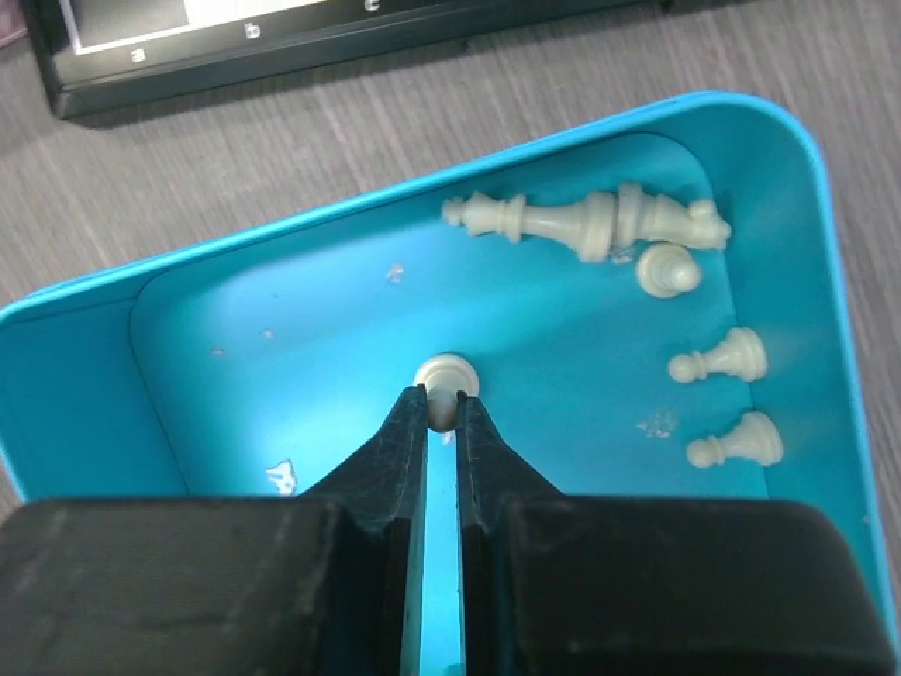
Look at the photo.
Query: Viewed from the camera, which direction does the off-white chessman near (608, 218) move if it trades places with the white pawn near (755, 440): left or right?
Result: right
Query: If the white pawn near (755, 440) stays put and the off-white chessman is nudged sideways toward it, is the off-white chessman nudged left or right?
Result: right
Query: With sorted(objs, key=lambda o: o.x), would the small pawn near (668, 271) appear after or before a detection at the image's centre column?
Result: after
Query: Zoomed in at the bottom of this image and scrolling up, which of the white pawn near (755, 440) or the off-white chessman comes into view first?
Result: the white pawn
